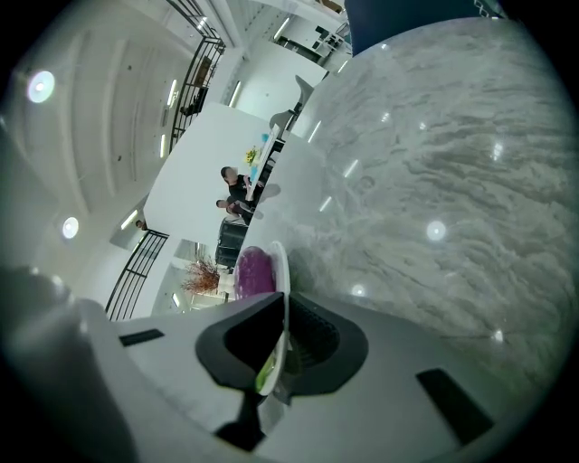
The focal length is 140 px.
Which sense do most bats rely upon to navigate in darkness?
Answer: Hearing, through echolocation
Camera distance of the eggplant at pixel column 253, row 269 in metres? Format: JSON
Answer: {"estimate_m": 0.16}
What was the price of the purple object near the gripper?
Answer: The photo cannot show its price.
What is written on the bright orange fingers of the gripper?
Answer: The gripper fingers are black, not orange, and no writing is visible on them.
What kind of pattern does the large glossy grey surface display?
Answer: Marble-like veining
